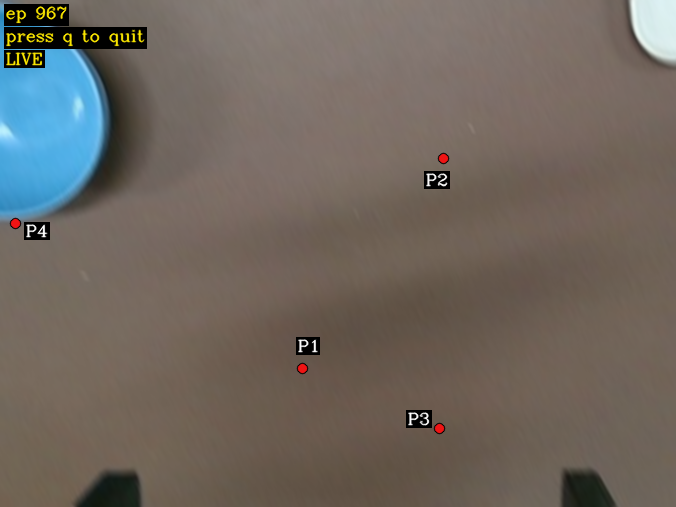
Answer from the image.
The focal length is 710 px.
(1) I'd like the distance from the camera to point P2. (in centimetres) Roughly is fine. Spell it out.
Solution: Fifty centimetres.
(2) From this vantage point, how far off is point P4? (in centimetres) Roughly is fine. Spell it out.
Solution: Fifty-three centimetres.
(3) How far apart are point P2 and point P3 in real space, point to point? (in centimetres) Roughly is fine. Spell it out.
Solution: Twenty-one centimetres.
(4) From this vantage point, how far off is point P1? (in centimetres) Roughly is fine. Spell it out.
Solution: Fifty-five centimetres.
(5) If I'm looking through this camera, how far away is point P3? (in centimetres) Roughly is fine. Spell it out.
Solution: Fifty-five centimetres.
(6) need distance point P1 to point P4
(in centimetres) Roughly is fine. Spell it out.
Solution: Twenty-three centimetres.
